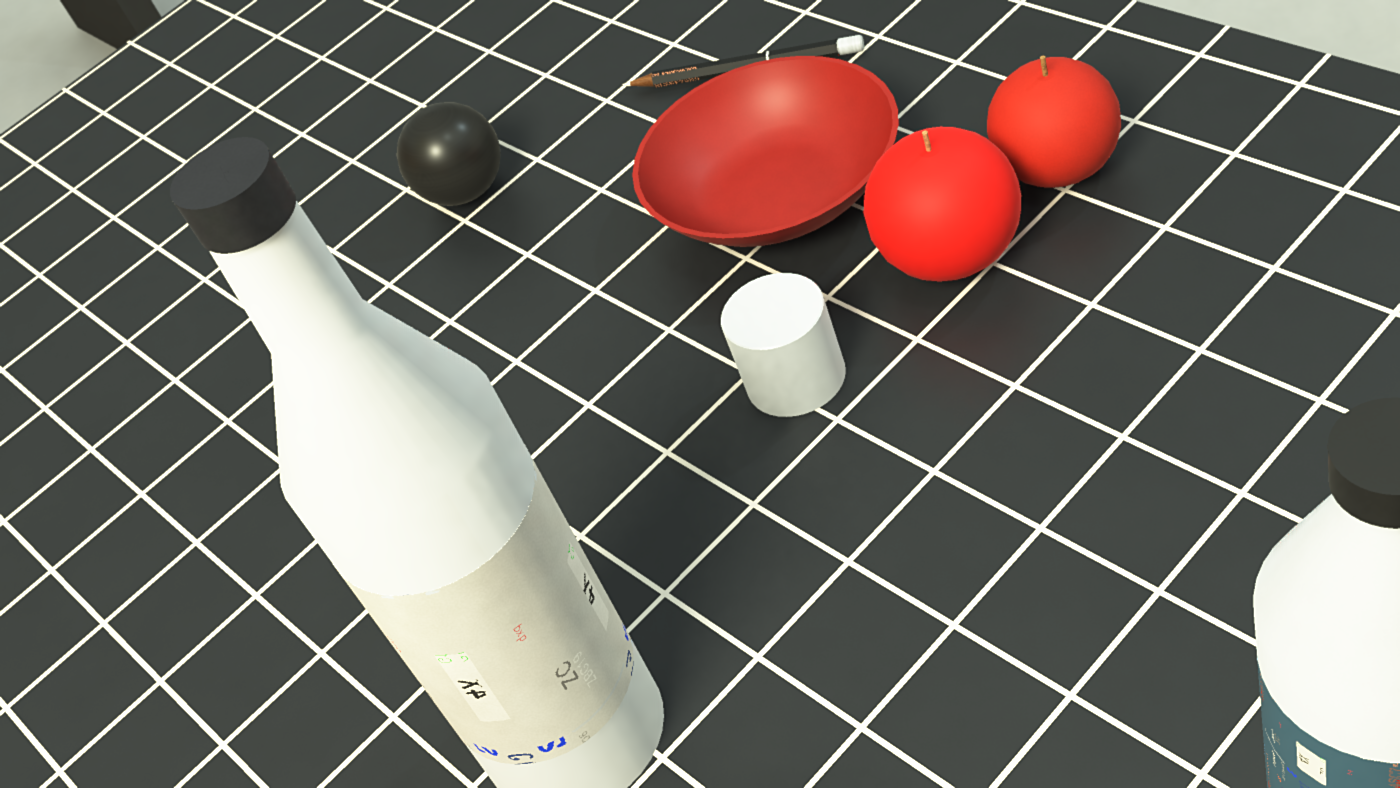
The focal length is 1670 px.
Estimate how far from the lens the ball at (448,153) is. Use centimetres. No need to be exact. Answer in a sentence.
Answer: Relative to the camera, the ball at (448,153) sits at a depth of 90 cm.
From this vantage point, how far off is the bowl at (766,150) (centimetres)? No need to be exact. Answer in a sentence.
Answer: The estimated depth of the bowl at (766,150) from the camera is 89 cm.
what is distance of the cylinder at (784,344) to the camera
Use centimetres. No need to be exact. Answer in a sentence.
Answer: Measured from the camera, the cylinder at (784,344) is 73 cm away.
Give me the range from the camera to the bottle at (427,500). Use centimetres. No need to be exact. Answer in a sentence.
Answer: The camera is separated from the bottle at (427,500) by 52 cm.
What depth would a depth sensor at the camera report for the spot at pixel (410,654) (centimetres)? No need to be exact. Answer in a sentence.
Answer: Judging by eye, the spot at pixel (410,654) is 58 cm from the camera.
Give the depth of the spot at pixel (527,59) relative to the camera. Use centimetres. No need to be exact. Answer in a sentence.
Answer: The camera's distance to the spot at pixel (527,59) comes out to 102 cm.
